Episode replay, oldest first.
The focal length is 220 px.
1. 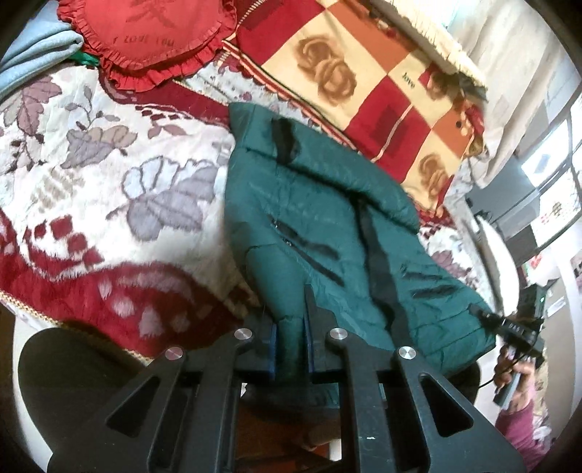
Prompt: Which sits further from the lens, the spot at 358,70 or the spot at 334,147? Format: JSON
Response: {"value": "spot at 358,70"}

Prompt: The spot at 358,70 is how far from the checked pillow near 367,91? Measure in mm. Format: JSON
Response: {"value_mm": 68}

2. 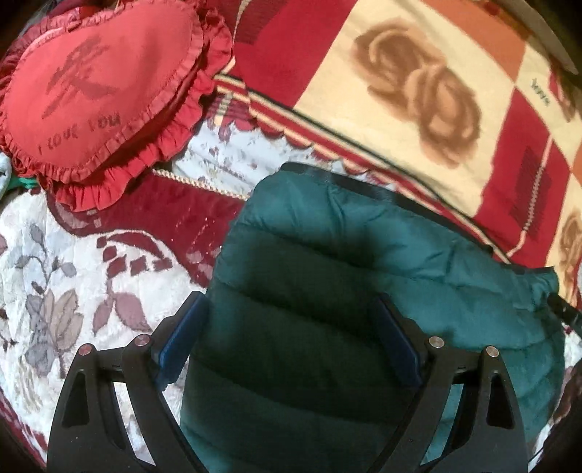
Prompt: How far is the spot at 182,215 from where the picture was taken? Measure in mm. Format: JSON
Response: {"value_mm": 255}

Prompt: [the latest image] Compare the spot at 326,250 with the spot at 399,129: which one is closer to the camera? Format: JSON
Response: {"value": "spot at 326,250"}

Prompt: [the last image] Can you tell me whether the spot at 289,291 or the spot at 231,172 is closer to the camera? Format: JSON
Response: {"value": "spot at 289,291"}

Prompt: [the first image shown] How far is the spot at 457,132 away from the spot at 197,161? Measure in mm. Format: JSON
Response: {"value_mm": 892}

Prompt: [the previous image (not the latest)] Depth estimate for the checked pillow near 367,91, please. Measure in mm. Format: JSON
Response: {"value_mm": 506}

